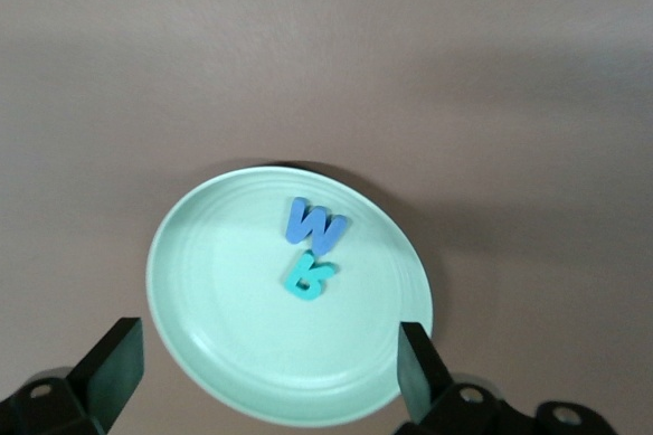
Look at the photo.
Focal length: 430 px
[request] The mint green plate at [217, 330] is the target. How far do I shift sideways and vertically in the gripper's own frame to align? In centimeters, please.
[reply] The gripper should go 5 cm to the left and 7 cm down.
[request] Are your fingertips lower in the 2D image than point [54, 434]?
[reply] No.
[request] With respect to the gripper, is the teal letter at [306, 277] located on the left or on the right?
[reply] My answer: right.
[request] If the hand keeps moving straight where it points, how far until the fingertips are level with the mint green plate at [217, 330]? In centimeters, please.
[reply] 16 cm or so.
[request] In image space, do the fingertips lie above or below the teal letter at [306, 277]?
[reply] In the 2D image, the fingertips are below the teal letter at [306, 277].
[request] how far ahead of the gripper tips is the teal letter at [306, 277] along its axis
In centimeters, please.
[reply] 14 cm in the pointing direction.
